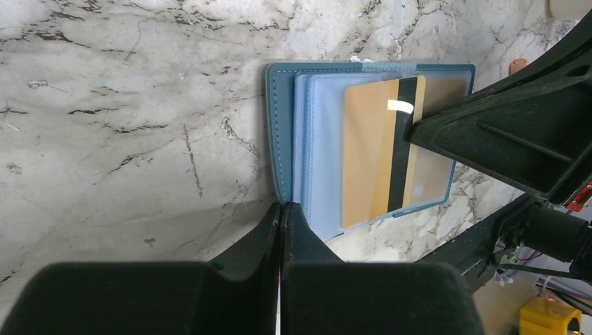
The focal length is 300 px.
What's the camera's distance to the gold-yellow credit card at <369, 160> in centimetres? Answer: 17.2
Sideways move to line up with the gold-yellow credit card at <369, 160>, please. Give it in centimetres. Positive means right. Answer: 4.8
